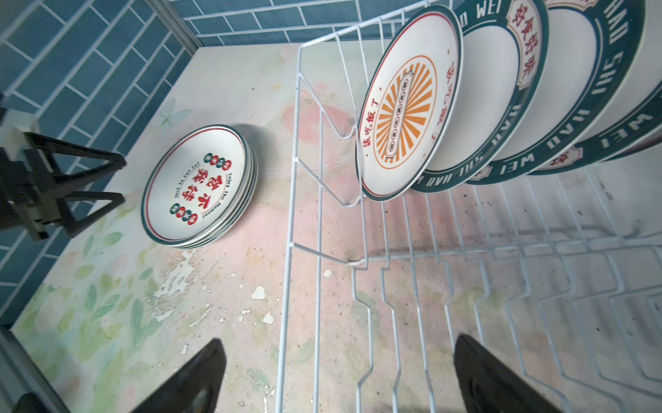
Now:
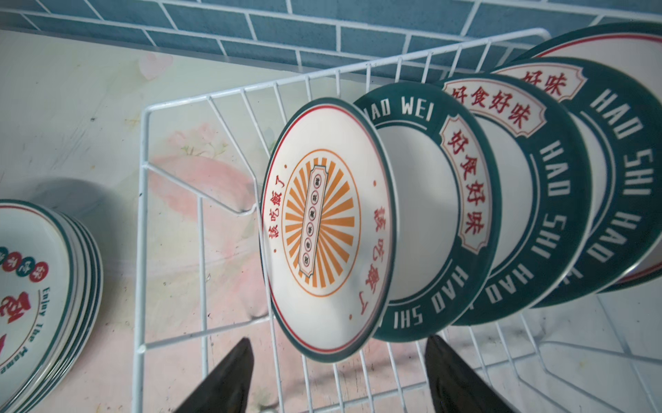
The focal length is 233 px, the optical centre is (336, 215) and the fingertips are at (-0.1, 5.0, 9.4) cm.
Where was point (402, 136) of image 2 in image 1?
[476, 37]
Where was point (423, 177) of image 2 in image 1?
[491, 59]
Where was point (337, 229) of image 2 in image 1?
[416, 115]
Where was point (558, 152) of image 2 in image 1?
[619, 4]
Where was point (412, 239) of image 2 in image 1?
[476, 116]
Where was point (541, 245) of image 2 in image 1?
[599, 86]
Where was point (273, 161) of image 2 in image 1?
[371, 87]
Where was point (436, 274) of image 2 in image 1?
[496, 126]
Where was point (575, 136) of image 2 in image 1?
out of view
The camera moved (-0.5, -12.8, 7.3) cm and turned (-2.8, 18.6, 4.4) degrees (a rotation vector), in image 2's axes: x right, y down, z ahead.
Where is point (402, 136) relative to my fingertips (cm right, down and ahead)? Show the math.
Same point in image 1: (476, 37)
Lens distortion: small, but non-square pixels can throw off triangulation
Depth by eye ≈ 17.8 cm
Right of the camera ≈ 5.1 cm
Down from the camera ≈ -5.7 cm
From the fingertips = (right, down, depth) − fingertips = (5.1, -5.7, 17.8) − (-0.1, 5.0, 9.4) = (5.2, -10.7, 8.4) cm
Between the fingers? no
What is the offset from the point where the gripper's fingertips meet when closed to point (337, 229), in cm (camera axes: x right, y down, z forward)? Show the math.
Same point in image 1: (416, 115)
Lens distortion: small
Corrected for the turn = (416, 115) rotated by (2.8, -18.6, -4.4) degrees = (330, 104)
Shift in y = 104 − 229 = -125 px
Pixels from centre = 104 − 215 = -111 px
Depth = (focal length × move down − pixels from centre × move ahead) ÷ shift = (233 × (-12.8) − (-111) × 7.3) ÷ (-125) = (-2982.4 − (-810.3)) ÷ (-125) = -2172.1 ÷ (-125) = 17.4 cm
Right of the camera = (x − centre x) × depth ÷ focal length = (337 − 336) × 17.4 ÷ 233 = 0.1 cm
Down from the camera = (y − centre y) × depth ÷ focal length = (229 − 215) × 17.4 ÷ 233 = 1.0 cm
From the fingertips = (right, down, depth) − fingertips = (0.1, 1.0, 17.4) − (-0.1, 5.0, 9.4) = (0.2, -4.0, 8.0) cm
Between the fingers? no
